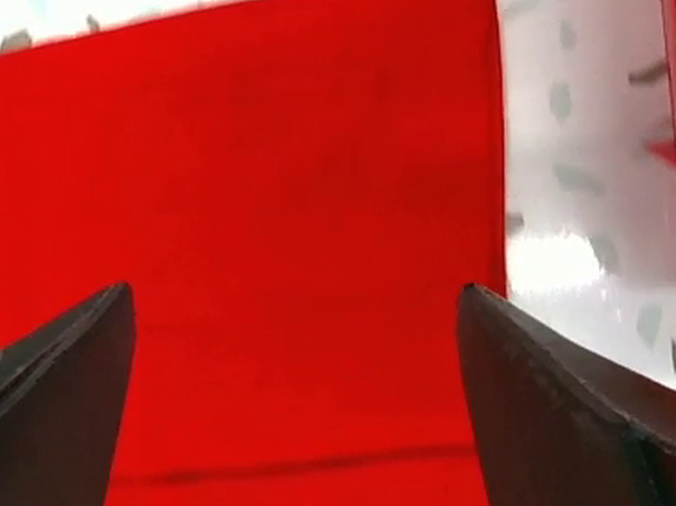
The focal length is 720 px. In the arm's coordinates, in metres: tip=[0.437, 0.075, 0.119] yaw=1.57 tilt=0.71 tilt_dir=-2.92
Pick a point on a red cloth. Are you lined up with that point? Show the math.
Red cloth: pixel (278, 161)
Going straight down, the gripper lands at: (351, 213)
Error right in the image ≈ -0.026 m
Error up in the image ≈ 0.017 m
Image right, in the arm's axes = (cos(yaw), sin(yaw)) = (cos(1.57), sin(1.57)) = (0.001, 1.000)
Image up, in the arm's axes = (-sin(yaw), cos(yaw)) = (-1.000, 0.001)
Move = error right * image right + error up * image up = -0.026 * (0.001, 1.000) + 0.017 * (-1.000, 0.001) = (-0.017, -0.026) m
Goal = tip + move = (0.437, 0.075) + (-0.017, -0.026) = (0.420, 0.049) m
Length of the move = sqrt((-0.017)^2 + (-0.026)^2) = 0.031 m
Lined up (within 0.02 m)? 0.031 >= 0.02, so no
